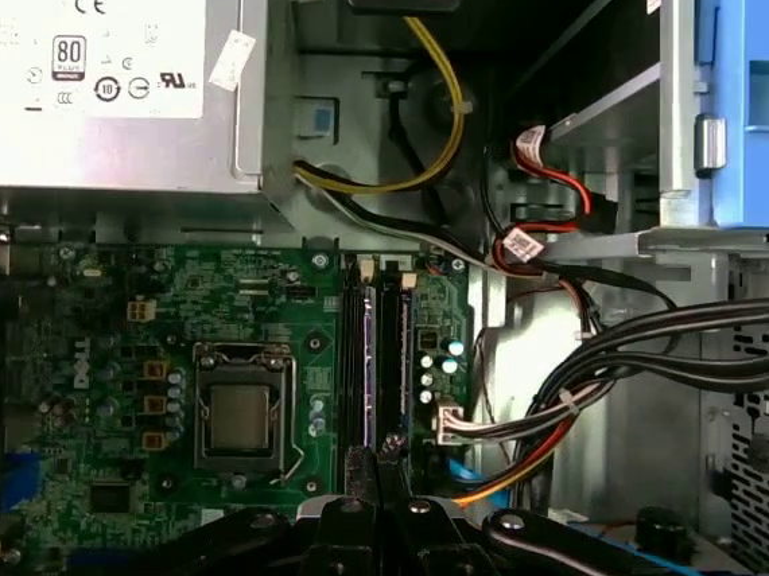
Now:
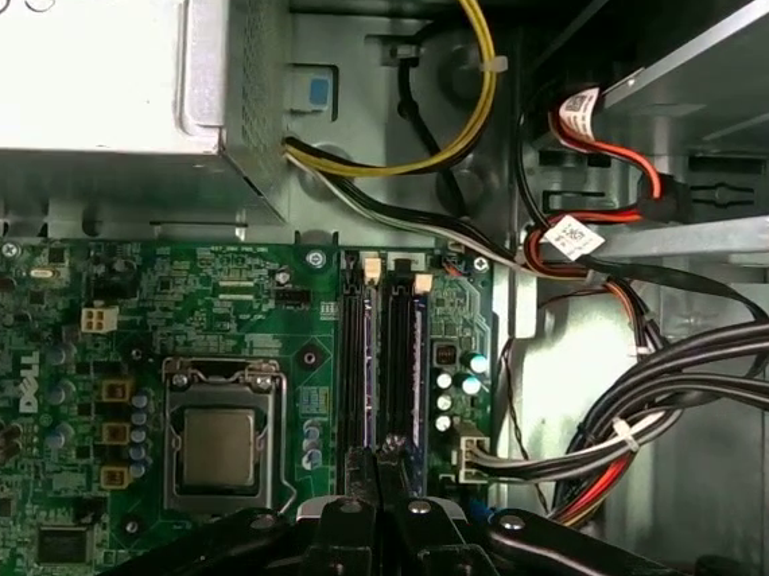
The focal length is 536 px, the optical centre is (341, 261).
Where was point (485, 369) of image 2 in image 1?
[461, 352]
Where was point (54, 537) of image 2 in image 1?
[103, 491]
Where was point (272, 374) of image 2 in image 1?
[284, 357]
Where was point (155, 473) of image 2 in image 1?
[186, 438]
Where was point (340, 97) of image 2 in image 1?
[340, 124]
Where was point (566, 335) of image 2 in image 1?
[532, 324]
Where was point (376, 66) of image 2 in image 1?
[371, 98]
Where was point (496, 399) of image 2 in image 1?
[471, 377]
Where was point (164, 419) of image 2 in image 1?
[194, 393]
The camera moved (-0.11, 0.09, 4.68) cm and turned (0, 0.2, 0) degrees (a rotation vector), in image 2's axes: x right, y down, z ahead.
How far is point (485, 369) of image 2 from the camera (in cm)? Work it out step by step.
Match in image 1: (461, 352)
Lens distortion: small
Without the rotation = (461, 352) rotated by (0, -0.2, 0) degrees = (459, 352)
Parallax in x = 459 − 485 = -26 px
Pixels from centre = 459 − 341 = 118 px
Depth = (focal length × move right − pixels from centre × move ahead) / parallax = (536 × (-0.11) − 118 × 4.68) / (-26) = (-58.96 − 552.24) / (-26) = -611.2 / (-26) = 23.5 cm
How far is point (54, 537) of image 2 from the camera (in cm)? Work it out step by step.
Match in image 1: (103, 491)
Lens distortion: small
Without the rotation = (103, 491) rotated by (0, -0.2, 0) degrees = (101, 491)
Parallax in x = 101 − 54 = 47 px
Pixels from centre = 101 − 341 = -240 px
Depth = (focal length × move right − pixels from centre × move ahead) / parallax = (536 × (-0.11) − (-240) × 4.68) / 47 = (-58.96 − (-1123.2)) / 47 = 1064.24 / 47 = 22.6 cm
